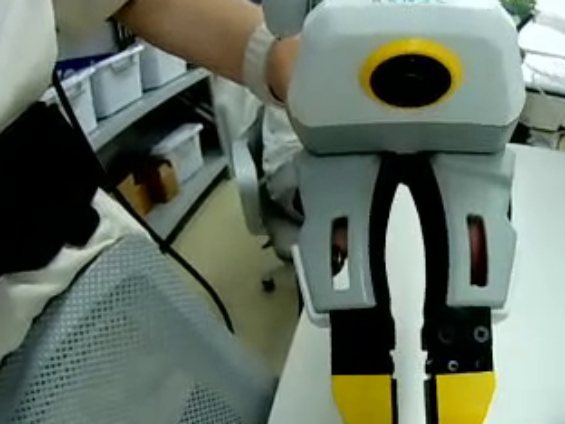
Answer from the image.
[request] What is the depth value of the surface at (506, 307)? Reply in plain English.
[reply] The surface at (506, 307) sits 11.1 centimeters from the camera.
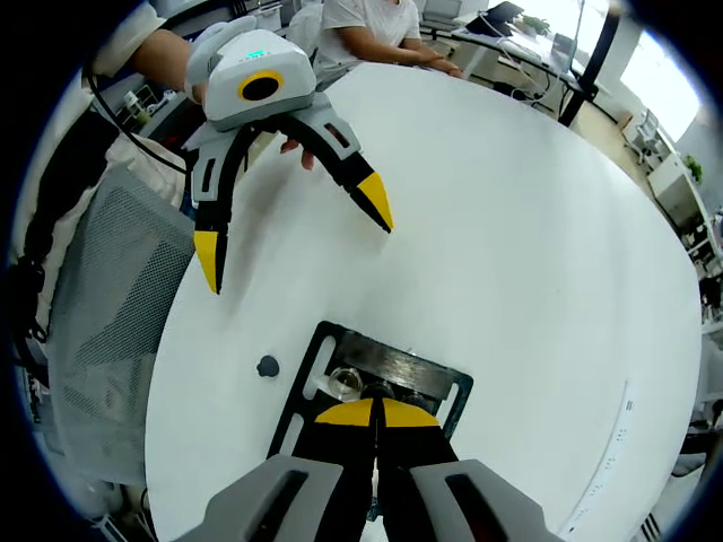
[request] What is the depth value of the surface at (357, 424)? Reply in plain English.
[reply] The surface at (357, 424) sits 8.3 centimeters from the camera.
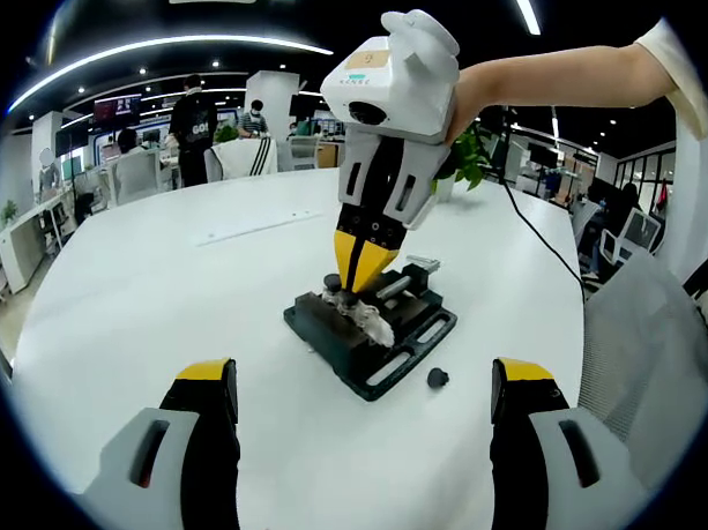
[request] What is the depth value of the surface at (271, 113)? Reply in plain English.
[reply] The surface at (271, 113) sits 437.9 centimeters from the camera.
